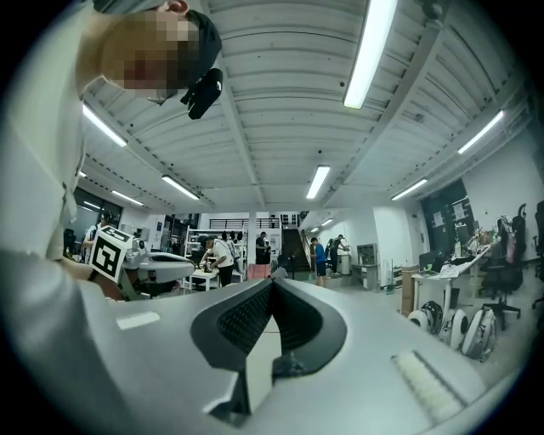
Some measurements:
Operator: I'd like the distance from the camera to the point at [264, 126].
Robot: 1.56 metres
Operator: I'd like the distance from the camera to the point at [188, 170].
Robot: 2.43 metres
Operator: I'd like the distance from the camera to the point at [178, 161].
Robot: 2.10 metres
